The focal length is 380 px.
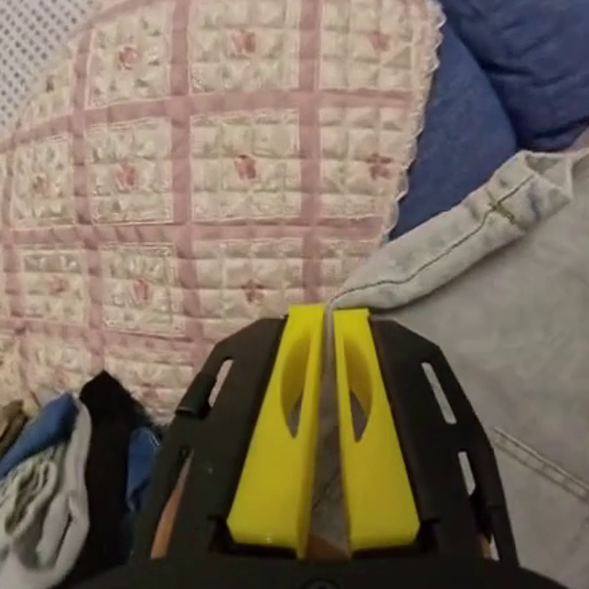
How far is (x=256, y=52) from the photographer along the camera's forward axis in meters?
0.53

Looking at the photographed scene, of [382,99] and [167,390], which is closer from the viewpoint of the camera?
[382,99]

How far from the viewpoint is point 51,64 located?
60.0 centimetres

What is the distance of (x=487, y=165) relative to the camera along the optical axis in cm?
63.1

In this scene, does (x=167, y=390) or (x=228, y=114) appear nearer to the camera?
(x=228, y=114)

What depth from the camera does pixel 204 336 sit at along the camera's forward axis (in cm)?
66.9

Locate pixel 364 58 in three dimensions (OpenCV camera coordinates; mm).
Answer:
(105, -377, 529)

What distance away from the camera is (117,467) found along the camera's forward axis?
1.801 feet

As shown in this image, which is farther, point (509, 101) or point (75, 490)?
point (509, 101)

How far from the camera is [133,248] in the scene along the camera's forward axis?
640 mm

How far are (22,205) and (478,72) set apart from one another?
0.93 meters

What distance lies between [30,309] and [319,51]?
75.6 centimetres

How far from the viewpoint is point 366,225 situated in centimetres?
60.6

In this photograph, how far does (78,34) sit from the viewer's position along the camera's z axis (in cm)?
56.9

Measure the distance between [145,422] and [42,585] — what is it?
35.5cm

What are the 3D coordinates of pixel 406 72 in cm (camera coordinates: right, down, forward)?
(17.3, -35.9, 53.3)

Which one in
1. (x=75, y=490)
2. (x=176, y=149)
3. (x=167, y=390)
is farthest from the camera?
(x=167, y=390)

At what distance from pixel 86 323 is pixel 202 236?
32.2 cm

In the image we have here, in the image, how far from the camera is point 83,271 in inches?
26.88

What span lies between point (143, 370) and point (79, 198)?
0.34 metres

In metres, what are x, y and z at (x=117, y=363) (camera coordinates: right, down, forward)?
(-0.354, 0.132, 0.701)

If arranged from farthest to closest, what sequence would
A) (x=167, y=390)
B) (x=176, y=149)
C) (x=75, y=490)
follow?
1. (x=167, y=390)
2. (x=176, y=149)
3. (x=75, y=490)

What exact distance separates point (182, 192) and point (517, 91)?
64.7 cm
